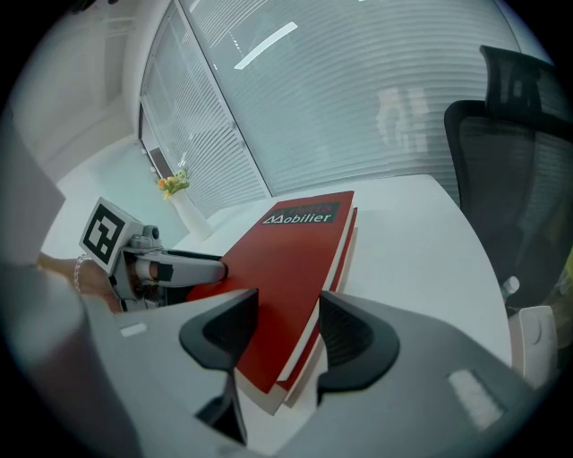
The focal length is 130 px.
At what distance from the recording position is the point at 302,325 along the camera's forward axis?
0.317ft

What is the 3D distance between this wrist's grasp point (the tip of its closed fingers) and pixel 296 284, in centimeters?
2.4

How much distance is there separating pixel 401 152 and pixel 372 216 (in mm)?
256

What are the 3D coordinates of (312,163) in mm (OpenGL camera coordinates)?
(93, 229, -467)

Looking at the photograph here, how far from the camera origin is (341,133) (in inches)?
14.06

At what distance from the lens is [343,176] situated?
44.0 cm

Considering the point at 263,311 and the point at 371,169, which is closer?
the point at 263,311

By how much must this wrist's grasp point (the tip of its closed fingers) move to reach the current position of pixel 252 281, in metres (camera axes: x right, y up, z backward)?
(-0.030, -0.006, -0.026)

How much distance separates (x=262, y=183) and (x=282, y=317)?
1.965 feet

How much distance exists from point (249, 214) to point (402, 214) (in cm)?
53.0

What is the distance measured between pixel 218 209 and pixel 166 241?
1.469 metres

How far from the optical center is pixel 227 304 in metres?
0.076

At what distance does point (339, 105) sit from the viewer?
0.304 m

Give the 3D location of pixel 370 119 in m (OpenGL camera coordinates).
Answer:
(0.235, 0.301, -0.290)

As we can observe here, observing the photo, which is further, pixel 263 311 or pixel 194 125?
pixel 194 125

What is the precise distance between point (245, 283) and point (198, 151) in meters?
0.967

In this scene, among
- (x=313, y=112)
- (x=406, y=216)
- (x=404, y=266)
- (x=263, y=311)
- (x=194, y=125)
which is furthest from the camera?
(x=194, y=125)

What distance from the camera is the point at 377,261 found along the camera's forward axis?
171 millimetres

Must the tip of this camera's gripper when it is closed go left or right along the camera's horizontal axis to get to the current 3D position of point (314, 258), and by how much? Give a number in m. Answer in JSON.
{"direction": "right", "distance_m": 0.035}

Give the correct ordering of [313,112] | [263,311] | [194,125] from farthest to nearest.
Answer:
[194,125] > [313,112] > [263,311]

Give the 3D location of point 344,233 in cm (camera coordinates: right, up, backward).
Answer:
(6.8, -0.9, -15.5)

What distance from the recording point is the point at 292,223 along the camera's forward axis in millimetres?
203

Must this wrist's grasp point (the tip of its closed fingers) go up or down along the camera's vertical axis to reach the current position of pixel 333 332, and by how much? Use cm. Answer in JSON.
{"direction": "down", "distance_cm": 2.4}

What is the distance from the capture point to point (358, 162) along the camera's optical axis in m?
0.385

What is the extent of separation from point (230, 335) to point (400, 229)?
27.0 centimetres

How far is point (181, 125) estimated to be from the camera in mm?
650

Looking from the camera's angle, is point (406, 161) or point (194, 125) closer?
point (406, 161)
